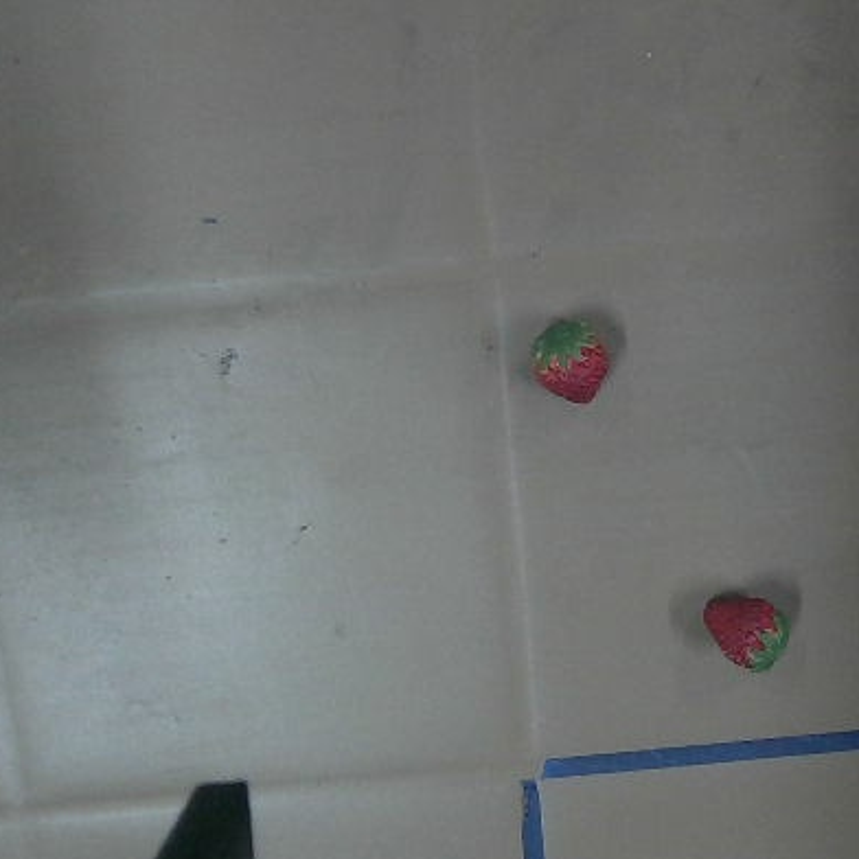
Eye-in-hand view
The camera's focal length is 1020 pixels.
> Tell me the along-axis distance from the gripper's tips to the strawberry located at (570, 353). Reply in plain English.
In the gripper's forward direction, the gap from the tips to the strawberry located at (570, 353) measures 10.9 inches.
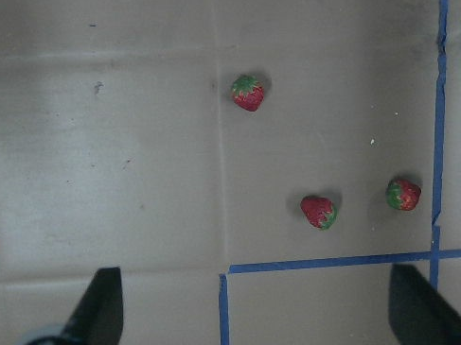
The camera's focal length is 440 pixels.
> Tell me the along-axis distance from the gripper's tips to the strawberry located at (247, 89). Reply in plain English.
In the gripper's forward direction, the gap from the tips to the strawberry located at (247, 89) measures 10.9 inches.
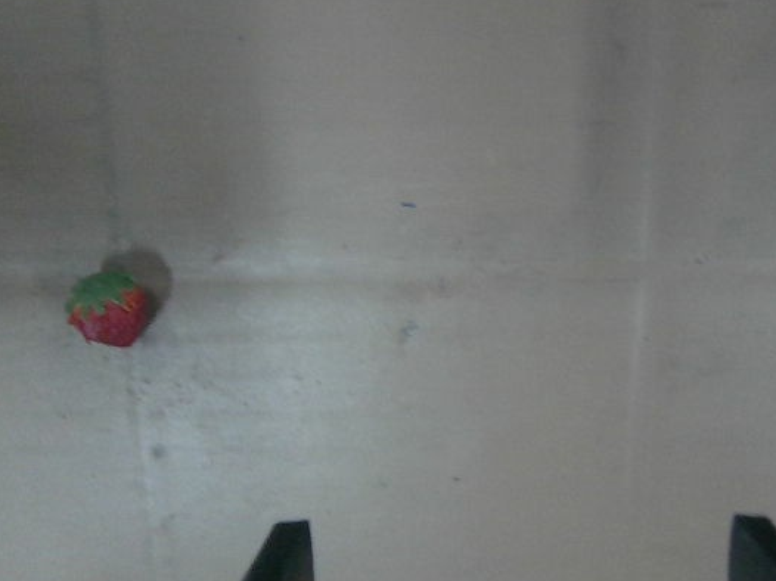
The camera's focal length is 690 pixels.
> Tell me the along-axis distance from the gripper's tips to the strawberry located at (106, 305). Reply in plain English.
In the gripper's forward direction, the gap from the tips to the strawberry located at (106, 305) measures 5.8 inches.
